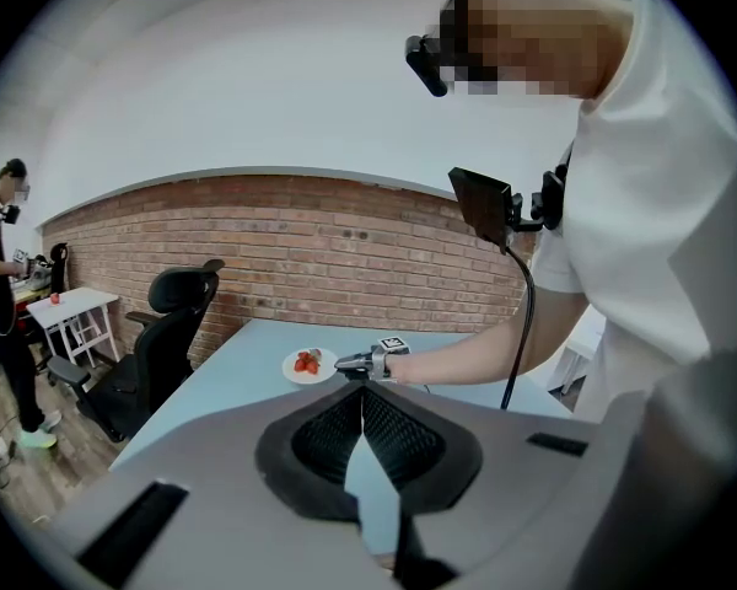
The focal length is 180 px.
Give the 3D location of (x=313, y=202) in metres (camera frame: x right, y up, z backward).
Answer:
(-0.234, 0.401, -0.730)

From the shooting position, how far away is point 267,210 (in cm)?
71.2

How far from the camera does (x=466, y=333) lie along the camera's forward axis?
98.3 cm

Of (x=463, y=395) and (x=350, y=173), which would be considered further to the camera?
(x=350, y=173)

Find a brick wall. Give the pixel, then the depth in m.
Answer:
(337, 259), 0.807 m

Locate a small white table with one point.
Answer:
[75,306]

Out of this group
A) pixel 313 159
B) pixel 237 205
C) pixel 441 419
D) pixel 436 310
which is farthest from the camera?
pixel 436 310

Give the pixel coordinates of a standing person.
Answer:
[0, 301]

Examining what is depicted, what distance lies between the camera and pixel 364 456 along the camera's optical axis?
12.04 inches

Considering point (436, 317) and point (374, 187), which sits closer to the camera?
point (374, 187)

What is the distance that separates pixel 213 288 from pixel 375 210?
70.9 centimetres

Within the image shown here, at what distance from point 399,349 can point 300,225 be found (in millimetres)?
651

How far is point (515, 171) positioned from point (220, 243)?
144.3 centimetres

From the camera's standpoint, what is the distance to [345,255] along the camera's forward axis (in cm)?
80.6

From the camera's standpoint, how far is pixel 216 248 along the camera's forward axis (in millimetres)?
714

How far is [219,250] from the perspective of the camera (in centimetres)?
71.8

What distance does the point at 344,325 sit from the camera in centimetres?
88.5

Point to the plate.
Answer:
(294,376)

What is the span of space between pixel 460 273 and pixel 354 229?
570mm

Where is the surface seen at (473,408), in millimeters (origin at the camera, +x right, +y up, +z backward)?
(50, -54, -74)

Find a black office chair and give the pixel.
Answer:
[155,344]

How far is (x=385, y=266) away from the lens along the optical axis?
2.755 feet
